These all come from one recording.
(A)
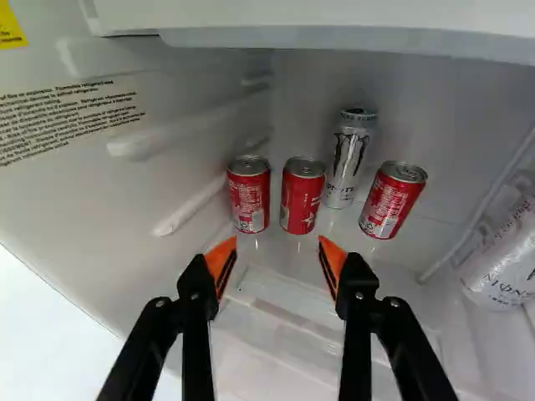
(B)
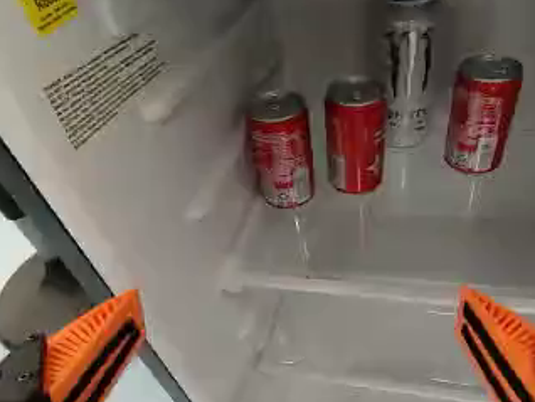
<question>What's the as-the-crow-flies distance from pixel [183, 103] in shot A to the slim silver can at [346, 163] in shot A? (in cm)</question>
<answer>approx 22.1 cm</answer>
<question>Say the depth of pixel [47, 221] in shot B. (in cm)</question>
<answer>Roughly 21.3 cm from the viewpoint.</answer>
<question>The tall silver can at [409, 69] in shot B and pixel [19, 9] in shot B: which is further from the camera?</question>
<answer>The tall silver can at [409, 69] in shot B sits farther back.</answer>
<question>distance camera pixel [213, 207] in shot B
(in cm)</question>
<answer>Around 33.3 cm.</answer>
